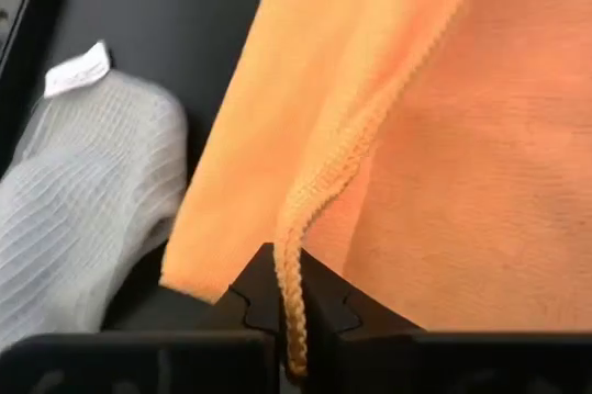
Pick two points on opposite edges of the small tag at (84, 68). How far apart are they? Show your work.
Physical size: about 5.3 cm
Endpoints: (44, 91), (108, 55)
Apparent size = sqrt((108 - 44)^2 + (91 - 55)^2) = 73 px
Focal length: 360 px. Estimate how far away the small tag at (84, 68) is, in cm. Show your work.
Distance from the camera = focal length * physical size / apparent size = 360 * 5.3 / 73 = 26.1 cm
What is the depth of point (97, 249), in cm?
18.5
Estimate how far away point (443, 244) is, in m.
0.115
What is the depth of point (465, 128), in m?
0.120
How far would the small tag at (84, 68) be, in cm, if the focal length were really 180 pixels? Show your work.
Distance from the camera = focal length * physical size / apparent size = 180 * 5.3 / 73 = 13.1 cm
